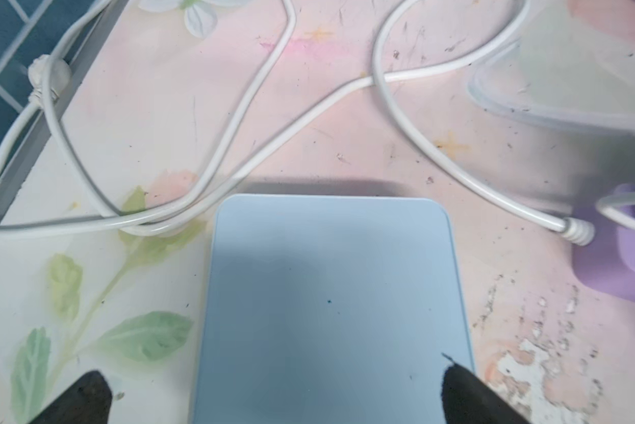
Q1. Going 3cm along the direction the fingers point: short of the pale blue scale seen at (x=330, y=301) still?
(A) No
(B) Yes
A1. (B) Yes

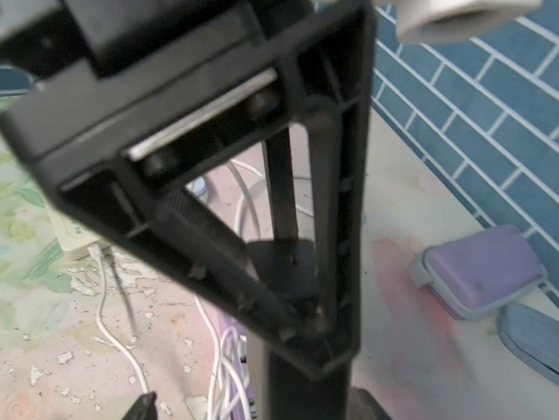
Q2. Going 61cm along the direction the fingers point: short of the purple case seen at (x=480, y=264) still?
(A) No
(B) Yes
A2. (A) No

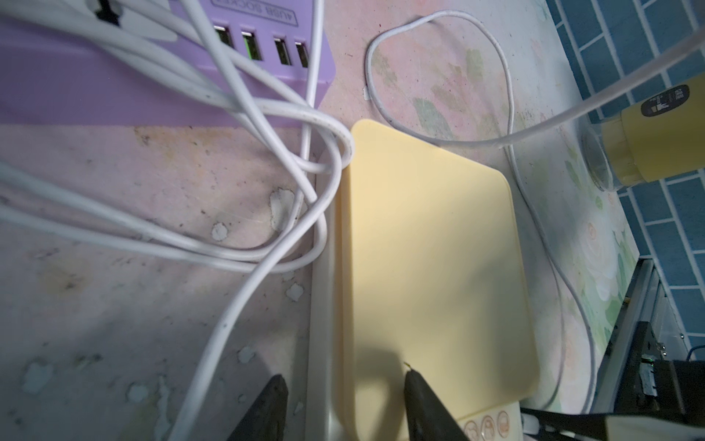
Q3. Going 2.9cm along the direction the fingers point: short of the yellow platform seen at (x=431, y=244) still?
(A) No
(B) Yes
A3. (B) Yes

